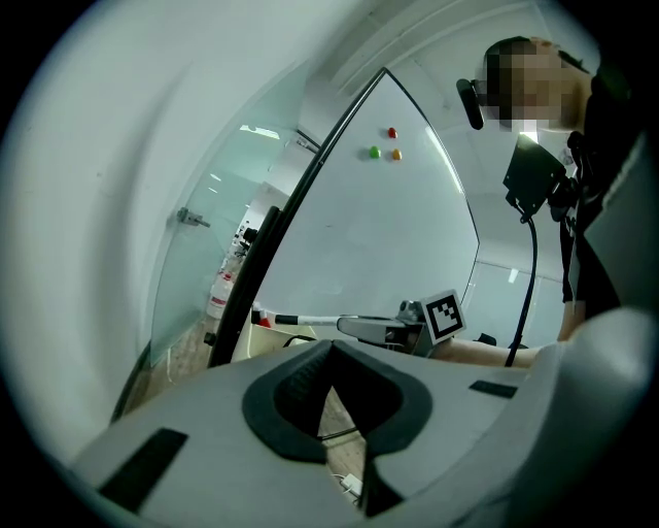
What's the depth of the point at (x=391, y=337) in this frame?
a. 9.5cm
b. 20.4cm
b.
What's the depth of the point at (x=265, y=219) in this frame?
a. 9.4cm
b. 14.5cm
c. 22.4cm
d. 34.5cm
c.
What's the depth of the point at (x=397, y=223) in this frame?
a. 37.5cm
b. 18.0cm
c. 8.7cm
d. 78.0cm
a.
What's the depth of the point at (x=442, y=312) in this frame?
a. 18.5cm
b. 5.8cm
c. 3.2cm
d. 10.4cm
a.
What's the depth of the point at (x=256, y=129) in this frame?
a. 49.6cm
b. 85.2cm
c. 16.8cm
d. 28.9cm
b.
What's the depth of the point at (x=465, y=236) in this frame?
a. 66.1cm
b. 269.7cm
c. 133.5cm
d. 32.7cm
a.
